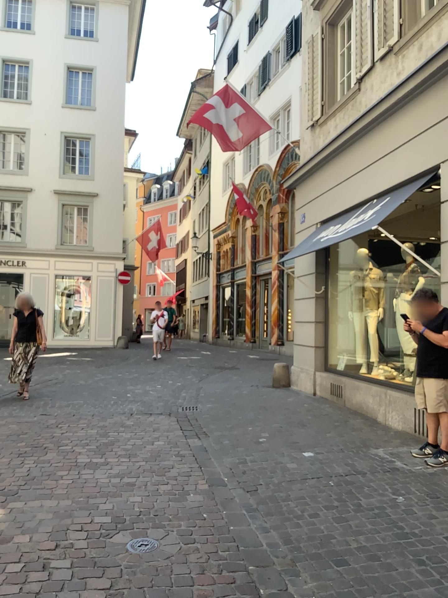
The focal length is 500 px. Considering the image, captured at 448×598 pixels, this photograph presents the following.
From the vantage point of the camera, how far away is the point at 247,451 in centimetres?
479

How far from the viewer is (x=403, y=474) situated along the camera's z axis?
4.08m

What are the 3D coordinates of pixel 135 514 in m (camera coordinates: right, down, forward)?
(-0.58, 1.41, 3.27)

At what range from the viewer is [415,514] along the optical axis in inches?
132

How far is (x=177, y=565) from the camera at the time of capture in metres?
2.66

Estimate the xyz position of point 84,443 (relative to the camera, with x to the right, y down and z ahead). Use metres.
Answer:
(-1.36, 1.41, 4.83)

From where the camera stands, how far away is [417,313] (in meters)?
4.61

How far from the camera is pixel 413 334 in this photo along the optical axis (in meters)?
4.72

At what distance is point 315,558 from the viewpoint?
279 cm

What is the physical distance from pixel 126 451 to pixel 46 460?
0.70 metres

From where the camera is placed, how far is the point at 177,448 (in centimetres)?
482

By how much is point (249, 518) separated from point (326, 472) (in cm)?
110

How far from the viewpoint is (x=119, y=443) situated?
4.88 m

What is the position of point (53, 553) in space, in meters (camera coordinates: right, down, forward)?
(-0.93, 1.39, 2.72)
